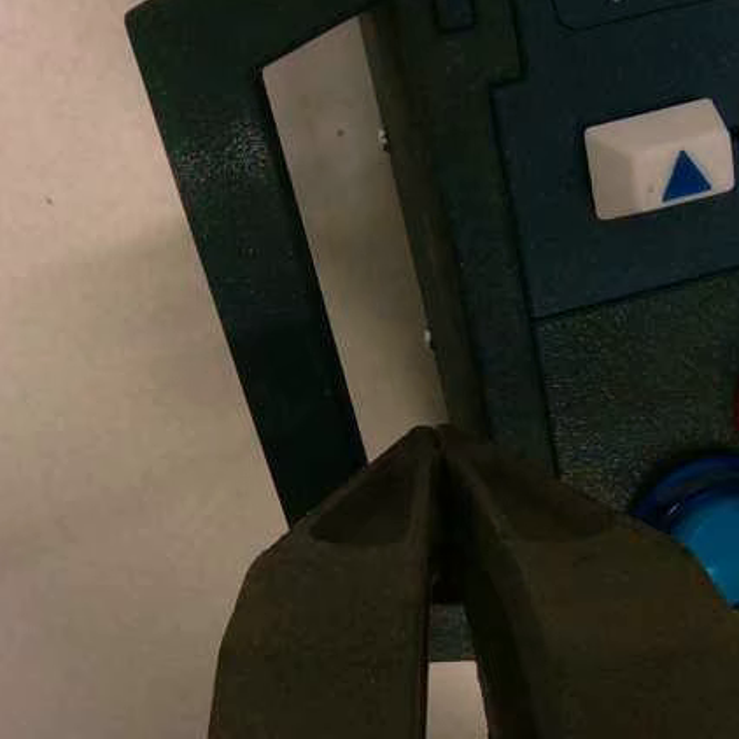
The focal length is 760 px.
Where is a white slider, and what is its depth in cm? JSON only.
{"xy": [657, 160], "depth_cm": 10.6}
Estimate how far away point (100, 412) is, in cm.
21.6
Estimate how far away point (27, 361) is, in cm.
20.9
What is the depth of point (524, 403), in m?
0.12
